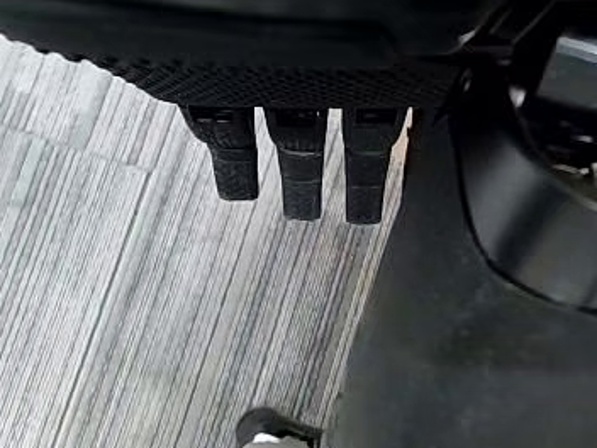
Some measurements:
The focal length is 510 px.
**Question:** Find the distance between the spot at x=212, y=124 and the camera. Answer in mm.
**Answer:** 148 millimetres

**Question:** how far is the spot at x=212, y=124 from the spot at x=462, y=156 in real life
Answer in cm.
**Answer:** 10.4 centimetres

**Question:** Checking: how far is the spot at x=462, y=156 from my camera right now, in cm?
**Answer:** 5.5 centimetres

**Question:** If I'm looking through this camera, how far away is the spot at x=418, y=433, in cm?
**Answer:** 6.9 centimetres

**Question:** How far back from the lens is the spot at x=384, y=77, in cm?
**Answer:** 8.2 centimetres

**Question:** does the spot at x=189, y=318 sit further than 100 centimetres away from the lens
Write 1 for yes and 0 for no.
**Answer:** 0

